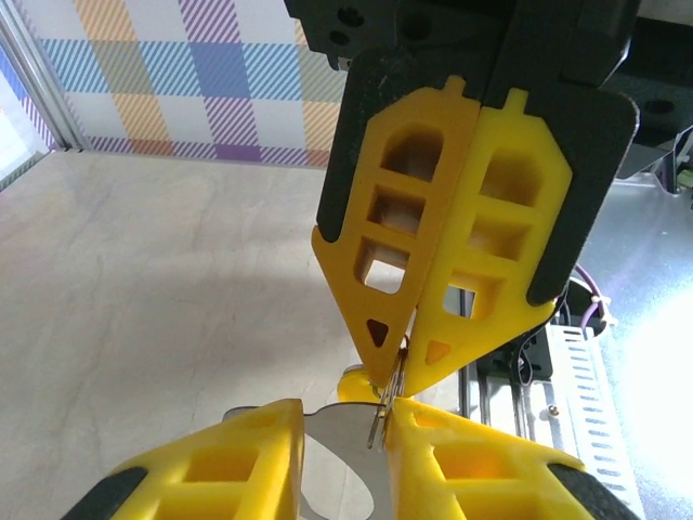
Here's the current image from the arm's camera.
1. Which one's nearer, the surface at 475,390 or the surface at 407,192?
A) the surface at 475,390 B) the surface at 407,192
B
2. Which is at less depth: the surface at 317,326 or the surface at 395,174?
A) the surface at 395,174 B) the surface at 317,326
A
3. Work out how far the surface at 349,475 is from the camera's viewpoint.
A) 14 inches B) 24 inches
A
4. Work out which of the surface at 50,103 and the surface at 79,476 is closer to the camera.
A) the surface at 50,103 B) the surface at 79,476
B
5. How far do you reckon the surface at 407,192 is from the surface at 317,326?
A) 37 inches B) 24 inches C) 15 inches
C
